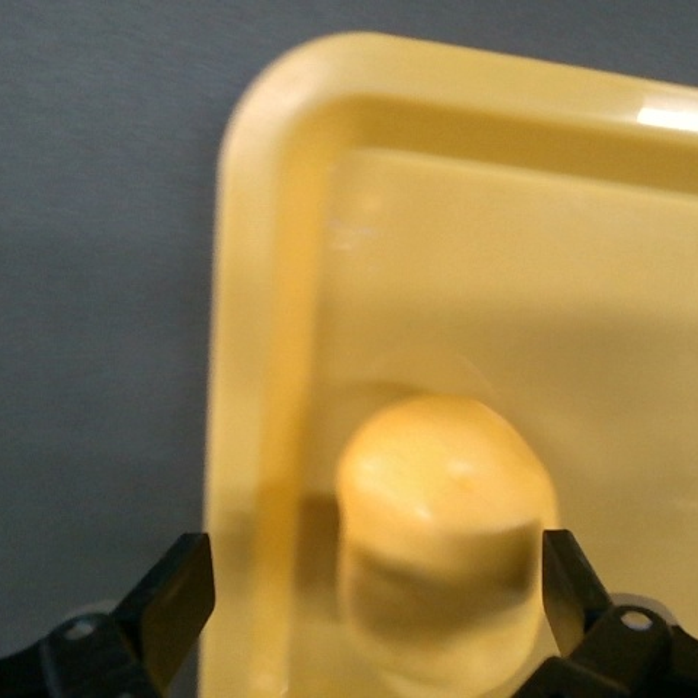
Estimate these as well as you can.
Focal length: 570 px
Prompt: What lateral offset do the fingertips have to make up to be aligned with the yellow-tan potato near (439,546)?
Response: right 0.7 in

